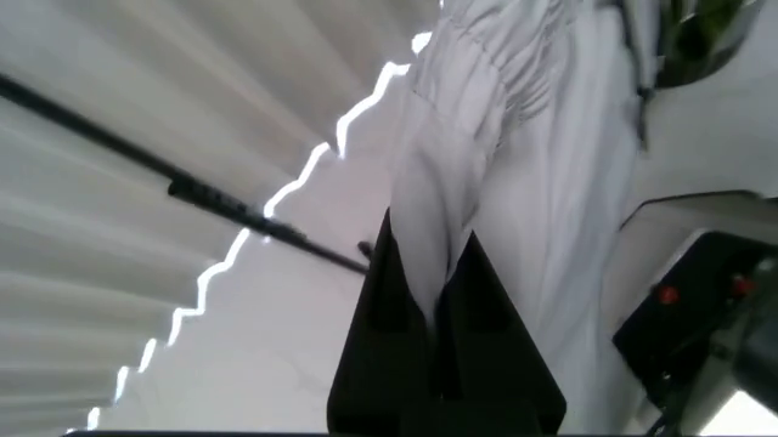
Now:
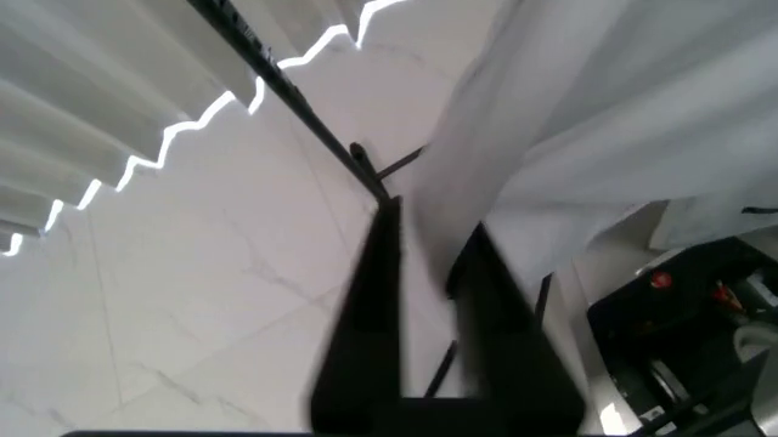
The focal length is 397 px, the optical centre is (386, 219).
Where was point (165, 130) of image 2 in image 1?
[199, 279]
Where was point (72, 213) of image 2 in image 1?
[136, 377]
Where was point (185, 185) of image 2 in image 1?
[226, 322]
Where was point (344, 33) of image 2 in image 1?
[328, 149]
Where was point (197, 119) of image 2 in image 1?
[224, 260]
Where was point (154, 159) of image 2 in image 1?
[195, 307]
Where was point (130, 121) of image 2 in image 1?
[168, 281]
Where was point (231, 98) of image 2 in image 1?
[247, 234]
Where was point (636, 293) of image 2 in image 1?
[650, 313]
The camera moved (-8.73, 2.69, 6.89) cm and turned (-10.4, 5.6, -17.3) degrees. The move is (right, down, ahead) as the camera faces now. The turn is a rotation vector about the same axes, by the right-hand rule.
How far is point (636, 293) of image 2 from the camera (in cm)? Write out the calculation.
In image 1: (650, 313)
Lens distortion: small
With the camera's turn undone = (650, 313) rotated by (10.4, -5.6, 17.3) degrees = (563, 299)
Parallax in x = 563 - 636 = -73 px
Pixels from centre = 563 - 386 = 177 px
Depth = (focal length · move right - pixels from centre · move ahead) / parallax = (397 · (-8.73) - 177 · 6.89) / (-73) = (-3465.81 - 1219.53) / (-73) = -4685.34 / (-73) = 64.2 cm
